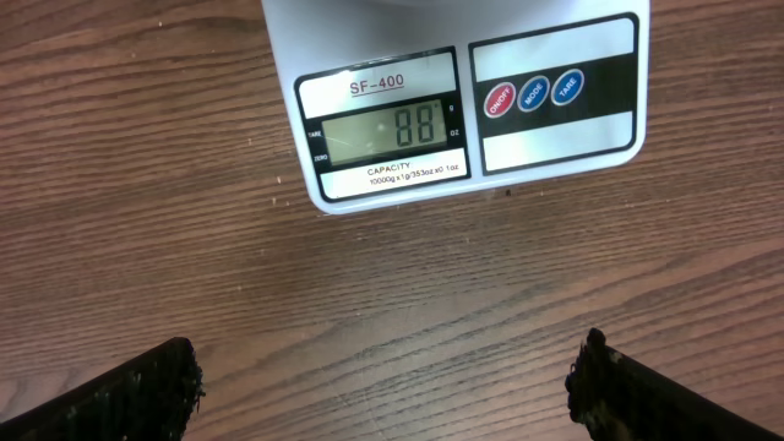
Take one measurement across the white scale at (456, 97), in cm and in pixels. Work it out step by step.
Real size ≈ 15.3 cm
Edges: (287, 107), (646, 107)
Apparent size = 646 - 287 = 359 px
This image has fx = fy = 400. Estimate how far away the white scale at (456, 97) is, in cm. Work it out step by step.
Depth = focal length * real size / apparent size = 400 * 15.3 / 359 = 17.0 cm
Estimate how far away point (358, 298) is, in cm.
20.8
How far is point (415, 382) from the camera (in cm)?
21.8
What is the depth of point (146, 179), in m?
0.196
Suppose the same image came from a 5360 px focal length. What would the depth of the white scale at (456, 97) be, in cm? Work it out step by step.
Depth = focal length * real size / apparent size = 5360 * 15.3 / 359 = 228.4 cm
